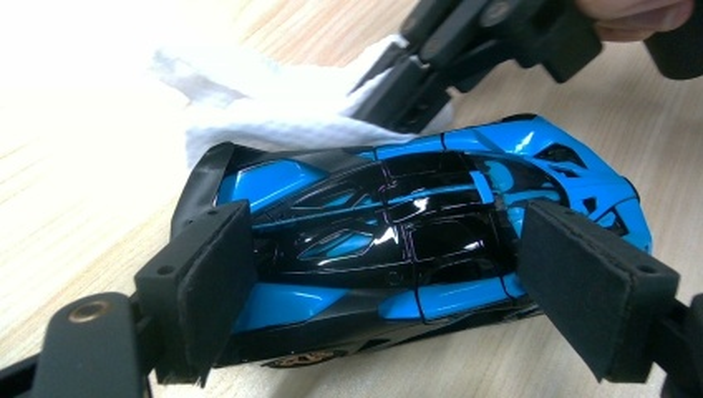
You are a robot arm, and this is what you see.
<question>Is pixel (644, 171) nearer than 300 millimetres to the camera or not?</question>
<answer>Yes.</answer>
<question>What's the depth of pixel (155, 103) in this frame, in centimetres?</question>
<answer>17.3 centimetres.</answer>
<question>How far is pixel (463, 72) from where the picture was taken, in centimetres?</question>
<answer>11.4 centimetres.</answer>
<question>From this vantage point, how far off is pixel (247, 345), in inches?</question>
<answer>3.1 inches.</answer>
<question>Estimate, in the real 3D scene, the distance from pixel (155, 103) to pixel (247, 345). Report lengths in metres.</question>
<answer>0.143 metres.</answer>
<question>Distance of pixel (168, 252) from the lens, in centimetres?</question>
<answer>6.5 centimetres.</answer>
